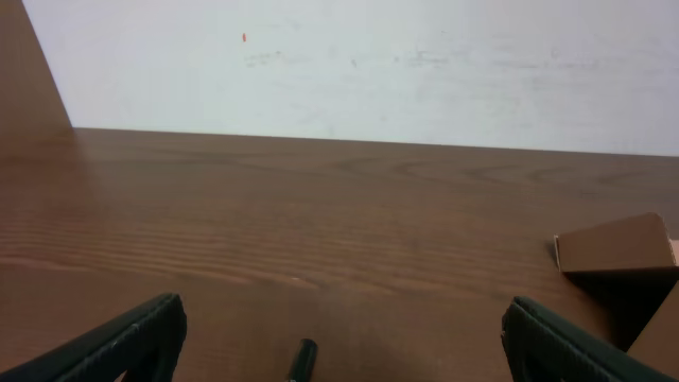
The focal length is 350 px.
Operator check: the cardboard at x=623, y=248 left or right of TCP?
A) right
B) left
A) right
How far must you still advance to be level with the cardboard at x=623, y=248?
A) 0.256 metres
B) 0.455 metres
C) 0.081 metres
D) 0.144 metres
D) 0.144 metres
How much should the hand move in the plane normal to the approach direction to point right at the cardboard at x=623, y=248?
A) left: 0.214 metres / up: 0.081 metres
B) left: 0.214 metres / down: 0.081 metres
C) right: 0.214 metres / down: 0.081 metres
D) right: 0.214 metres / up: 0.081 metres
C) right: 0.214 metres / down: 0.081 metres
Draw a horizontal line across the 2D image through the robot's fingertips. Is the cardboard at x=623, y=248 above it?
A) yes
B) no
A) yes
